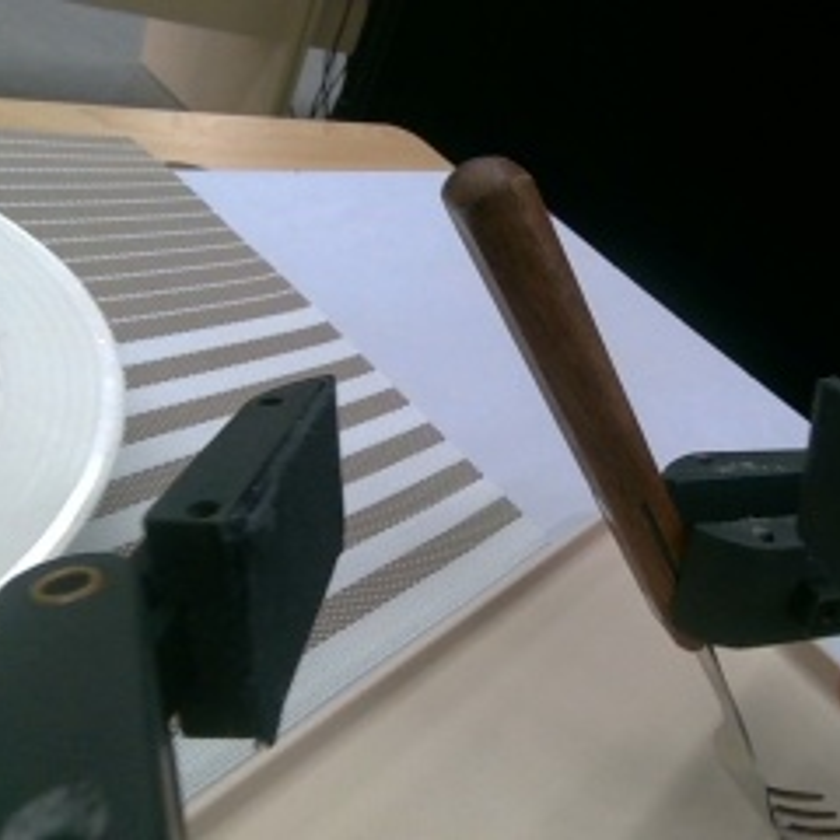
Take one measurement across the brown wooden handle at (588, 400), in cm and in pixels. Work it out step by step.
True size ≈ 1.0 cm
Edge pixels: (559, 415), (622, 384)
Size in the image = sqrt((622 - 559)^2 + (415 - 384)^2) = 70 px
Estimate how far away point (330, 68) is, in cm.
184.7
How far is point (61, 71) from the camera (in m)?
1.899
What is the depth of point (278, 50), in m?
1.768
